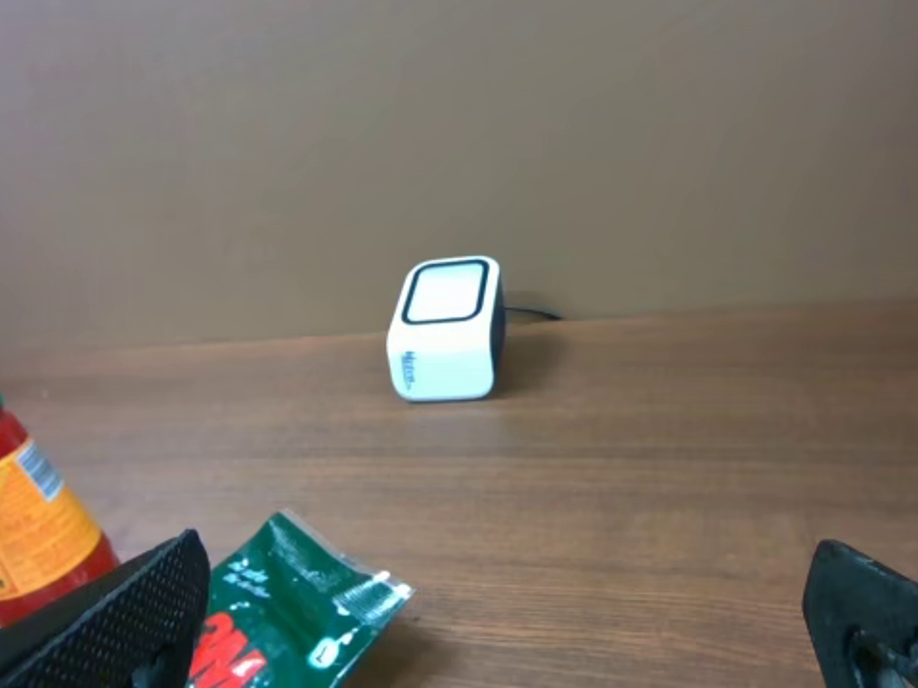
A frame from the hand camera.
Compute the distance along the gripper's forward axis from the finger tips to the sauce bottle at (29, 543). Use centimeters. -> 16.9 cm
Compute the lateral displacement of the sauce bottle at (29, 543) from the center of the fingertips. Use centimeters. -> left by 24.4 cm
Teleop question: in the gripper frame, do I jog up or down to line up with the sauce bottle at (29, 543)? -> down
